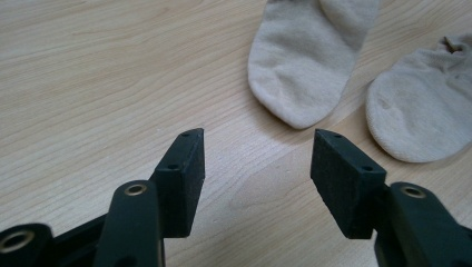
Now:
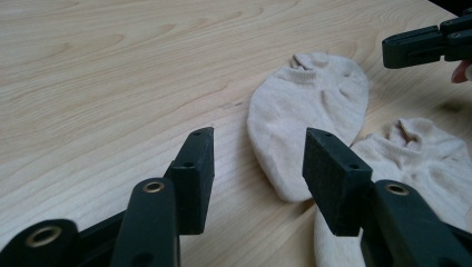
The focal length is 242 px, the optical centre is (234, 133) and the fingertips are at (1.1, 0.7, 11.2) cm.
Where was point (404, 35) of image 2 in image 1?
out of view
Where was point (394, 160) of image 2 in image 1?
[438, 67]
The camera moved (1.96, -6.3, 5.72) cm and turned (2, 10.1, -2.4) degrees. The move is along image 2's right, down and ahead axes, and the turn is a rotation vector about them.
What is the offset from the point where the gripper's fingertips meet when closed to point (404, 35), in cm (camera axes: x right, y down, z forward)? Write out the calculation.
In image 1: out of view, so can't triangulate
Depth by eye ≈ 20.6 cm
Right of the camera ≈ 14.6 cm
Down from the camera ≈ -8.5 cm
Offset = (right, down, depth) - fingertips = (14.6, -8.5, 20.6) - (1.1, 0.7, 11.2) = (13.5, -9.2, 9.4) cm
If I closed now, would that point be between the fingertips? no
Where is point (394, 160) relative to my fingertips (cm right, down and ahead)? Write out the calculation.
In image 1: (438, 67)
Lens distortion: small
Without the rotation = (438, 67) rotated by (-2, -10.1, 2.4) degrees = (375, 90)
Disparity in y = 90 - 160 = -70 px
Pixels from centre = 90 - 133 = -43 px
Depth = (focal length × move down - pixels from centre × move ahead) / disparity = (242 × (-6.3) - (-43) × 5.72) / (-70) = (-1524.6 - (-245.96)) / (-70) = -1278.64 / (-70) = 18.3 cm
Right of the camera ≈ 12.2 cm
Down from the camera ≈ 2.1 cm
Offset = (right, down, depth) - fingertips = (12.2, 2.1, 18.3) - (1.1, 0.7, 11.2) = (11.1, 1.4, 7.1) cm
If I closed now, would that point be between the fingertips? no
